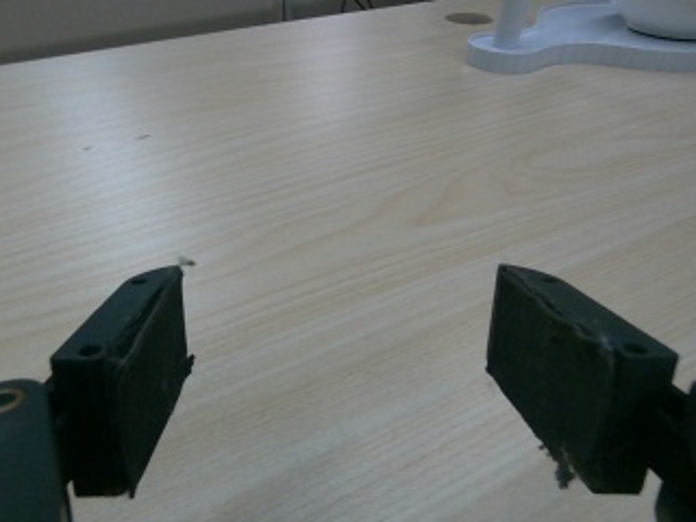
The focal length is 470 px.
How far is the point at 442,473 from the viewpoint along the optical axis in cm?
13.6

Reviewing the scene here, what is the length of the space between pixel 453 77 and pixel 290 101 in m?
0.145

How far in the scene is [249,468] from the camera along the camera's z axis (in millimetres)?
131

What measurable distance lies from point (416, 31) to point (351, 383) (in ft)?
1.514

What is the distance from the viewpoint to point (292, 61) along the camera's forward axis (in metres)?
0.412

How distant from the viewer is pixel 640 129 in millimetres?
339

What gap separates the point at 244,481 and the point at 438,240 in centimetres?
13.7

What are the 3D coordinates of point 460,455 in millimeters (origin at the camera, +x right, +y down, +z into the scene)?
(32, 57, 140)

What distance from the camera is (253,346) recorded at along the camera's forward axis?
0.542 feet

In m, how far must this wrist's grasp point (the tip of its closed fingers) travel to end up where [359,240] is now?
0.106

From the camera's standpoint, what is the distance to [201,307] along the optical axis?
0.178 metres

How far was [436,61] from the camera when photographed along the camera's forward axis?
432 millimetres

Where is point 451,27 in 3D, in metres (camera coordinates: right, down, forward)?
(0.113, -0.259, 0.534)

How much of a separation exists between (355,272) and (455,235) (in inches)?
2.20

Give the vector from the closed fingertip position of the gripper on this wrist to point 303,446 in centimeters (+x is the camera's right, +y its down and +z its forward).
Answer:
(-1.2, 4.7, 2.4)

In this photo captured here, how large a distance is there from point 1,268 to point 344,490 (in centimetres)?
16.7

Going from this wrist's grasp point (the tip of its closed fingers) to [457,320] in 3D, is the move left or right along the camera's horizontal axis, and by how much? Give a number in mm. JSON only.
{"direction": "right", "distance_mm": 42}

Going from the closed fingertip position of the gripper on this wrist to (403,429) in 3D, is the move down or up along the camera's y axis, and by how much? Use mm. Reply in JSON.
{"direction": "down", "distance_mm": 44}

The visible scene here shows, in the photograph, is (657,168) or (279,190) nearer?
(279,190)

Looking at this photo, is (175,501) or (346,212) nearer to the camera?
(175,501)

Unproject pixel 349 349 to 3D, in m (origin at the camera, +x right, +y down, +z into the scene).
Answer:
(0.000, 0.031, 0.168)

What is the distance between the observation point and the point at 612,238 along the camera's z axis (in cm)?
23.4

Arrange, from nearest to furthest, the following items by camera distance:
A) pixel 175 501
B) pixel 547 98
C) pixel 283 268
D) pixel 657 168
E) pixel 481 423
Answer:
pixel 175 501 → pixel 481 423 → pixel 283 268 → pixel 657 168 → pixel 547 98

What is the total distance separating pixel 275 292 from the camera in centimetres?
18.8

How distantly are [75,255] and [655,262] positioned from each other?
0.256 meters

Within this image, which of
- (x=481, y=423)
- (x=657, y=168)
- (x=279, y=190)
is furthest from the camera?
(x=657, y=168)

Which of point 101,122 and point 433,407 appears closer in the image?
point 433,407
